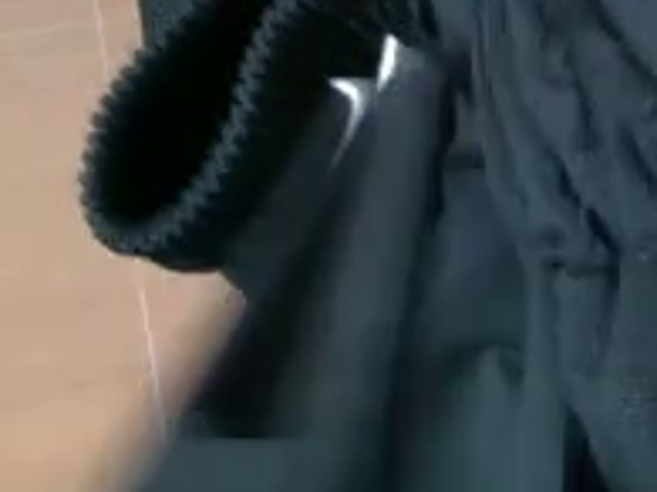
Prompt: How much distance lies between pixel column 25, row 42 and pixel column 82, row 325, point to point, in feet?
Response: 1.8 feet.

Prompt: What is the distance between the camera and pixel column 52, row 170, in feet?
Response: 5.4 feet.

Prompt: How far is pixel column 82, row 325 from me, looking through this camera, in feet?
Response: 4.9 feet.

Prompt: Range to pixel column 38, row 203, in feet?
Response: 5.3 feet.

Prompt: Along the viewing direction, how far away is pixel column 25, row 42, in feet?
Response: 6.0 feet.

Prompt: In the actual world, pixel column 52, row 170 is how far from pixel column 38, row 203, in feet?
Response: 0.2 feet.

